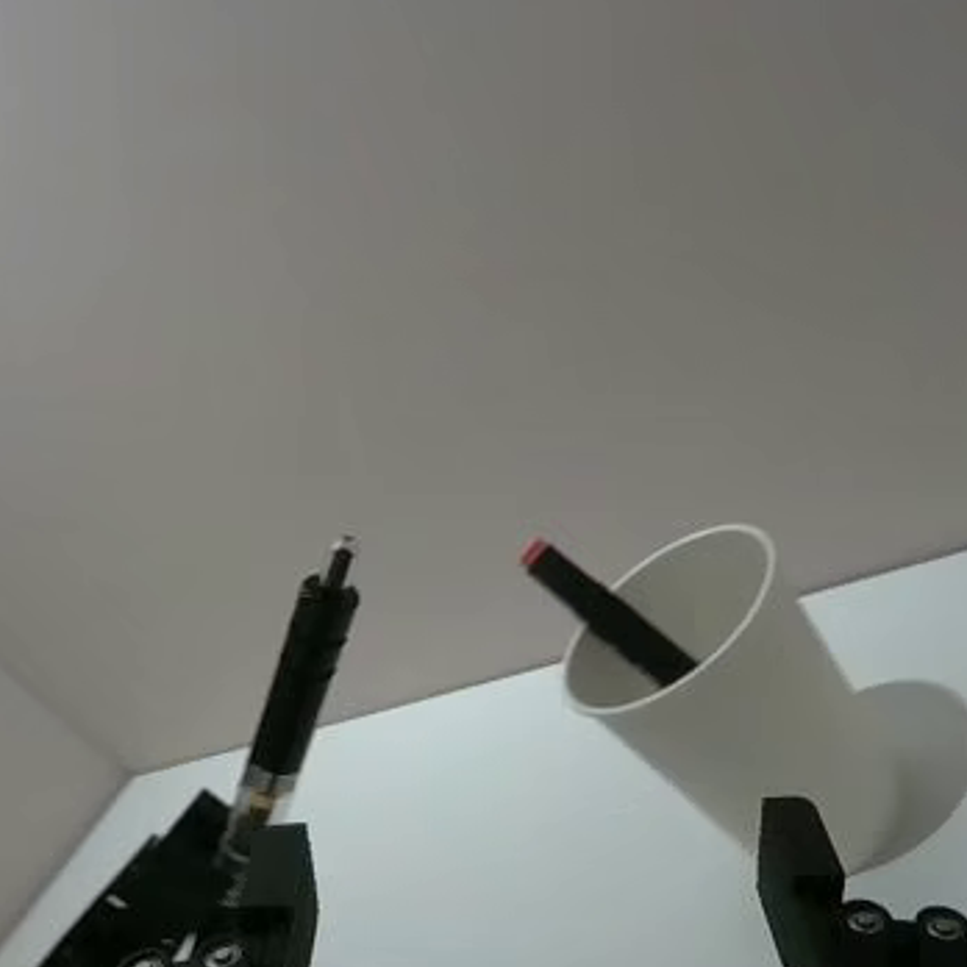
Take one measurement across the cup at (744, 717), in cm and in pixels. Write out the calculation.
Real size ≈ 7.0 cm
Edge pixels: (654, 768), (836, 666)
Apparent size = √((836 − 654)² + (768 − 666)²) = 209 px
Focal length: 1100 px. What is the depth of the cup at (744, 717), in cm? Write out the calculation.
Distance = focal length × real size / apparent size = 1100 × 7.0 / 209 = 36.8 cm
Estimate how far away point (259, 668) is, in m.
0.792
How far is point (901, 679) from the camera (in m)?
0.453
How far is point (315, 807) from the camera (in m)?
0.708
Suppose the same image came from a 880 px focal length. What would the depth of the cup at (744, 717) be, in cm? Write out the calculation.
Distance = focal length × real size / apparent size = 880 × 7.0 / 209 = 29.5 cm
